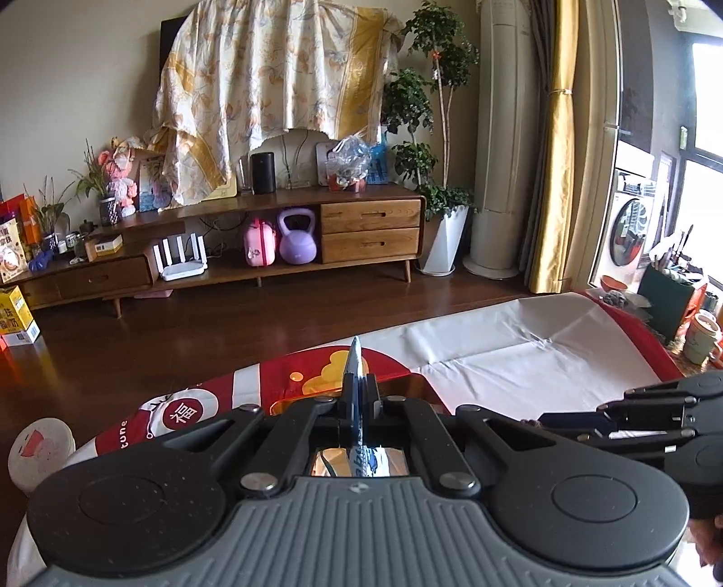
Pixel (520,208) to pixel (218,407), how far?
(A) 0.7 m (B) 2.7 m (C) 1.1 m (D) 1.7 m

(D)

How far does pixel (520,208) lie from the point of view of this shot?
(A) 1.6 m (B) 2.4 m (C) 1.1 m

(A)

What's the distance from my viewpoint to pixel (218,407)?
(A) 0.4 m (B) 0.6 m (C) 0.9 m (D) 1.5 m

(A)

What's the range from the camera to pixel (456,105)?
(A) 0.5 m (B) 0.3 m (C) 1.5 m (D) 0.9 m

(C)

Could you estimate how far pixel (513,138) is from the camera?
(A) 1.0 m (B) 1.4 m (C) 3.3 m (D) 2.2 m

(B)

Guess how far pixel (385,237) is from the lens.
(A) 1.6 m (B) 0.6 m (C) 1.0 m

(A)

